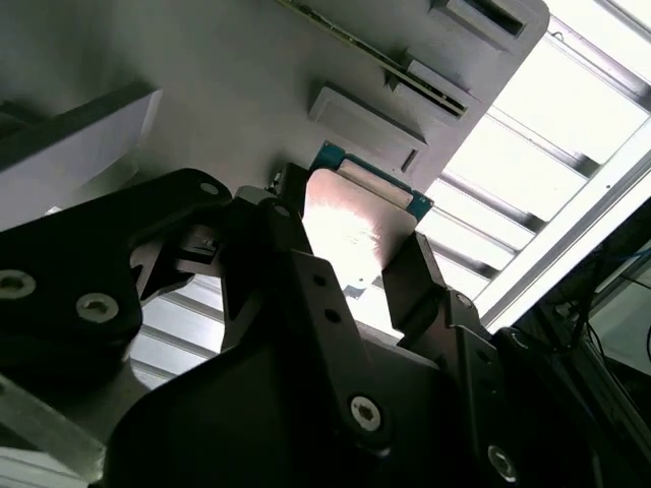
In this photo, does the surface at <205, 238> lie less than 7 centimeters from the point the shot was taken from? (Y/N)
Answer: N
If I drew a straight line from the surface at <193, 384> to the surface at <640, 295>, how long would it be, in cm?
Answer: 137.4 centimeters
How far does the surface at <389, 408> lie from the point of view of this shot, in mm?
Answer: 65 millimeters
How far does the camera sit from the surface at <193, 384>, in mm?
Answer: 62 millimeters
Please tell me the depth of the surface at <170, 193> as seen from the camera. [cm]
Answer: 9.7 centimeters
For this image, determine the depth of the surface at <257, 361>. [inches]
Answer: 2.8 inches
